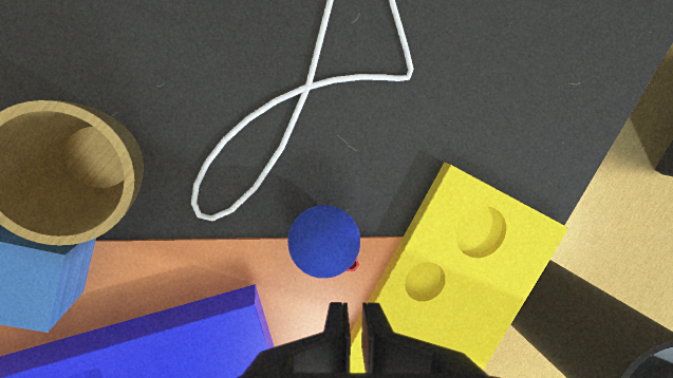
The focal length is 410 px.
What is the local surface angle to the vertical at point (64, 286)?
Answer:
0 degrees
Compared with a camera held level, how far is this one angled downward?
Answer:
73 degrees
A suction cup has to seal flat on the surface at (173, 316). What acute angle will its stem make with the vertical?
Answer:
90 degrees
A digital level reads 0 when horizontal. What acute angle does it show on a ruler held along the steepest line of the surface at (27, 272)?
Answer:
0 degrees
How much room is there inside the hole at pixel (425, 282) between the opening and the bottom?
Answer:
0.7cm
